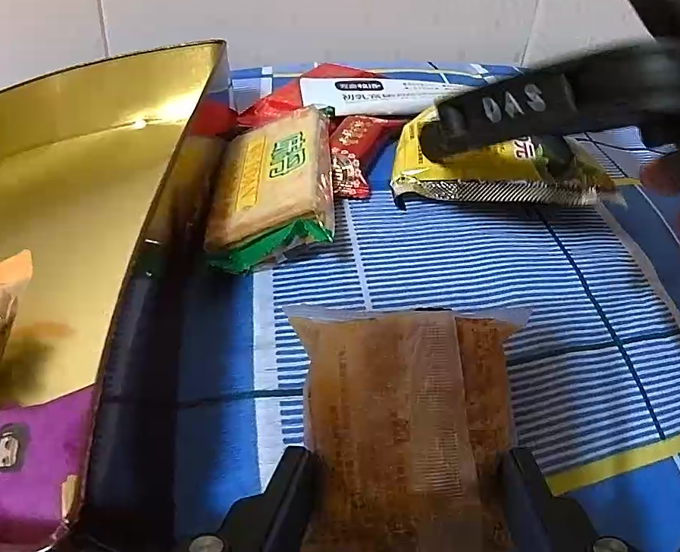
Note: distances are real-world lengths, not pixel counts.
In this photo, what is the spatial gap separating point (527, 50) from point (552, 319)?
35.5cm

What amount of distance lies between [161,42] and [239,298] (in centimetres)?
30.4

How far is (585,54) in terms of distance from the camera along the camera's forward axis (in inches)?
3.70

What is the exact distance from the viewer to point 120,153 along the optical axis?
0.849ft

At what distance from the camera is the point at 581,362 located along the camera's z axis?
0.489 feet

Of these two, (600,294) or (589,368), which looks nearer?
(589,368)

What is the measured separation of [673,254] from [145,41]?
0.422 meters

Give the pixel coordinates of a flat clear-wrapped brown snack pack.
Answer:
(405, 436)

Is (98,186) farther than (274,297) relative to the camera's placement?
Yes

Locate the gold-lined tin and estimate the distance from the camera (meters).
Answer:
[29, 171], 0.257 meters

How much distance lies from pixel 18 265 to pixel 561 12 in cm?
47.4

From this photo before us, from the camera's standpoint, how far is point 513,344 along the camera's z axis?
15.6cm

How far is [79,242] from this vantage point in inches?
7.95

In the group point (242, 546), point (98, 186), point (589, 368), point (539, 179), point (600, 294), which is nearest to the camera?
point (242, 546)

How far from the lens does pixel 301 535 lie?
0.301 feet

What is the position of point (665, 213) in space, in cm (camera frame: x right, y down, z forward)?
(18.4, -4.3, 22.0)

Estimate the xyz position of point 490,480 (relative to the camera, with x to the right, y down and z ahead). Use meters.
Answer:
(0.037, 0.051, 0.104)

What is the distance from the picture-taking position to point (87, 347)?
15.9cm

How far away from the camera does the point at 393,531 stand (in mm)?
101
